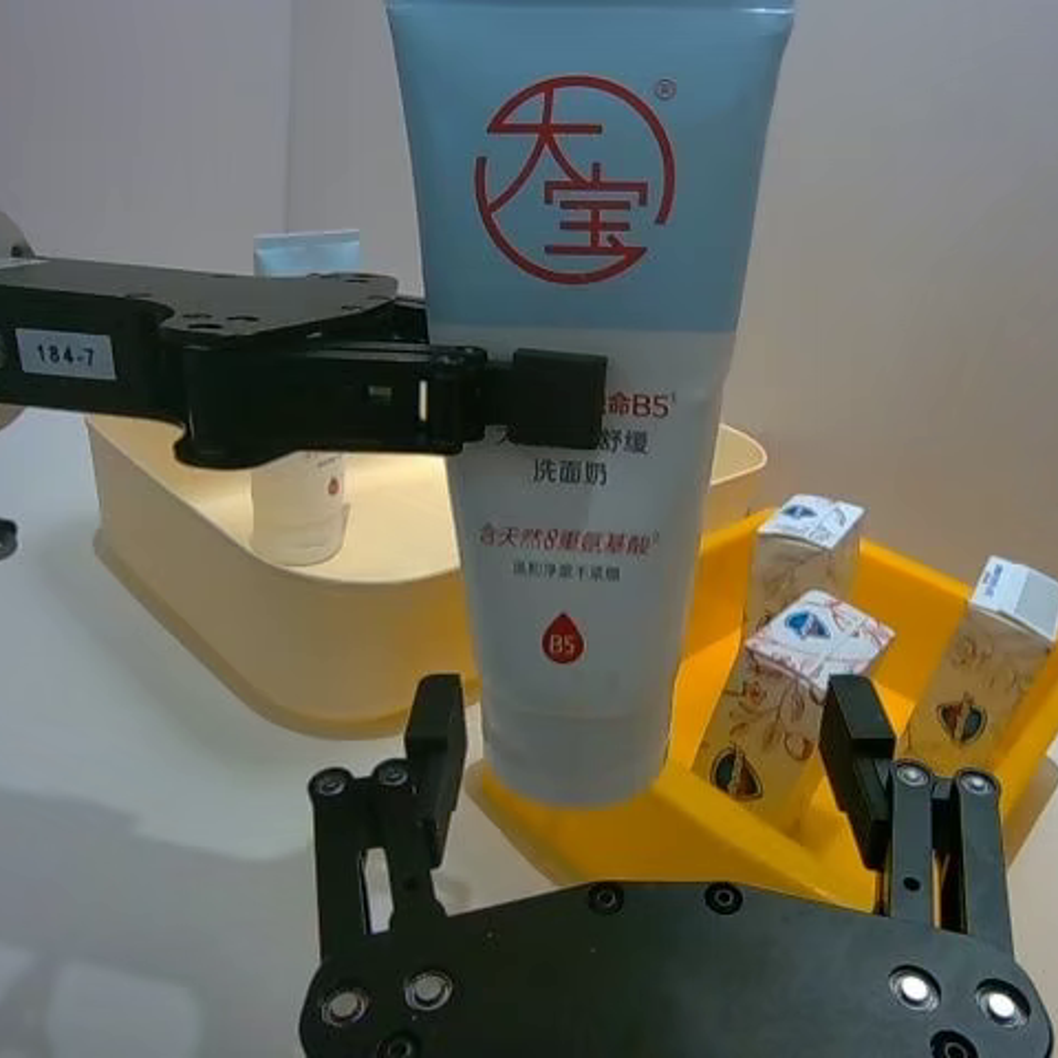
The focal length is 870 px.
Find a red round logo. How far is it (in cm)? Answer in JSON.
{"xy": [571, 214], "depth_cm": 14.2}
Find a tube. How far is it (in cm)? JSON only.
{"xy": [585, 133], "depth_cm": 13.7}
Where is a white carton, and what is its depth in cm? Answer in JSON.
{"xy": [1008, 633], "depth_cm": 33.9}
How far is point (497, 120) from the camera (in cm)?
13.8
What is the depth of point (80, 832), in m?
0.306
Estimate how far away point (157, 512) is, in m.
0.386
